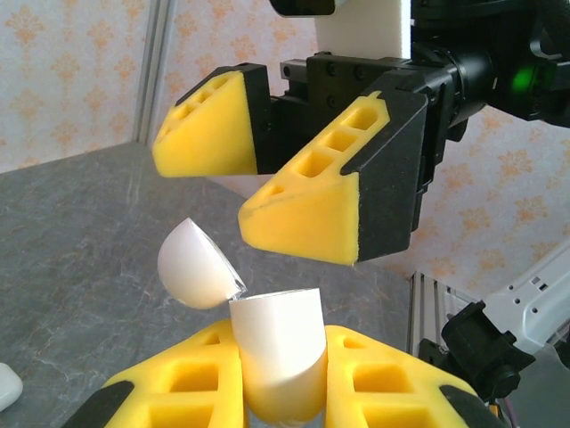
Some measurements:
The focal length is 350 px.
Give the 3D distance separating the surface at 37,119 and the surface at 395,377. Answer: approximately 74.0 centimeters
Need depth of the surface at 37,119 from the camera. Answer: approximately 61.7 centimeters
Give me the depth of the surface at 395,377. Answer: approximately 6.8 centimeters
